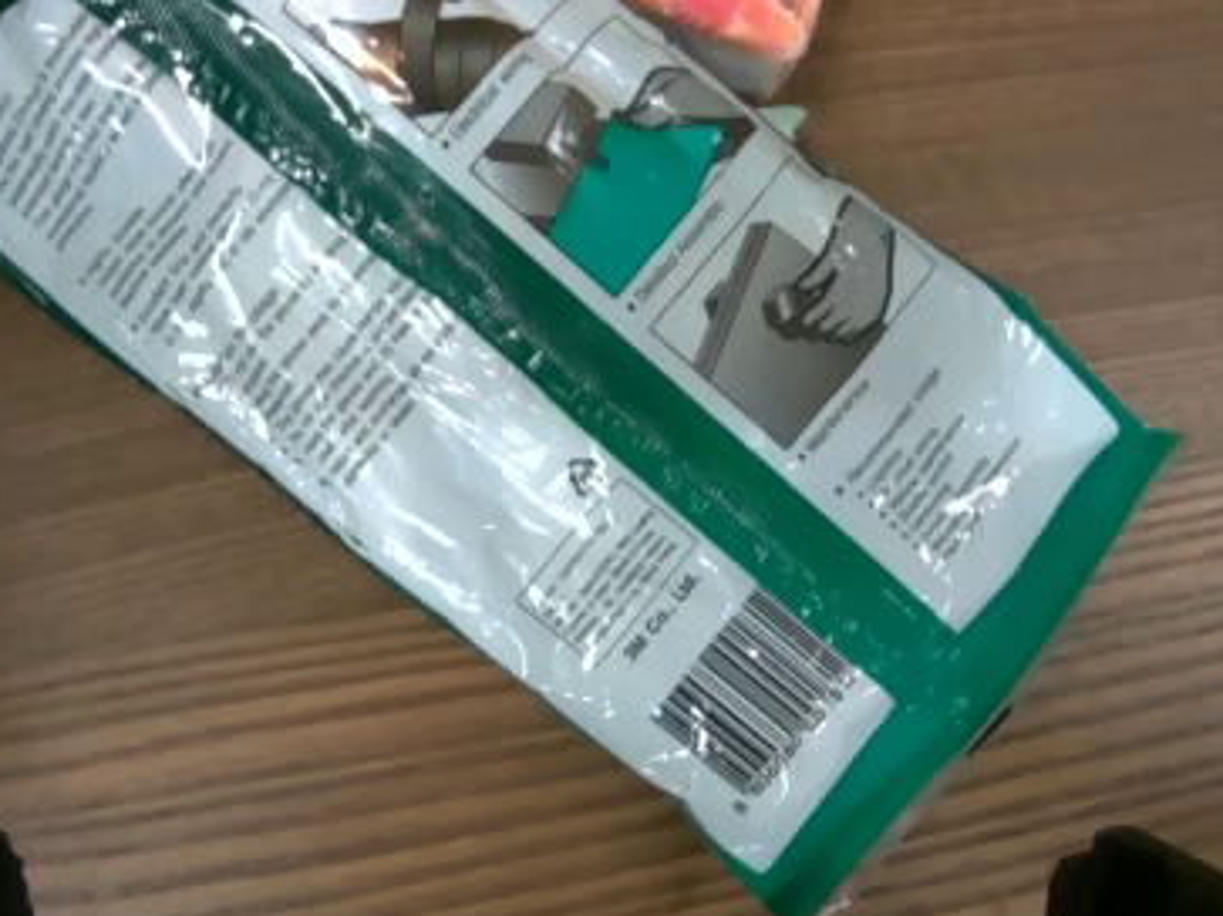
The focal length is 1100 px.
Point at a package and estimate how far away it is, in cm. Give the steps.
Pixel: (732, 459)
Opposite edges: (293, 492), (665, 44)
Size in pixels = √((665 − 293)² + (492 − 44)²) = 582 px
True size ≈ 12.0 cm
Distance from the camera = focal length × true size ÷ size in pixels = 1100 × 12.0 ÷ 582 = 22.7 cm
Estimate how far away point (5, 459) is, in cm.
24.4
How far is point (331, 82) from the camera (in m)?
0.21
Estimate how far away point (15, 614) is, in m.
0.24
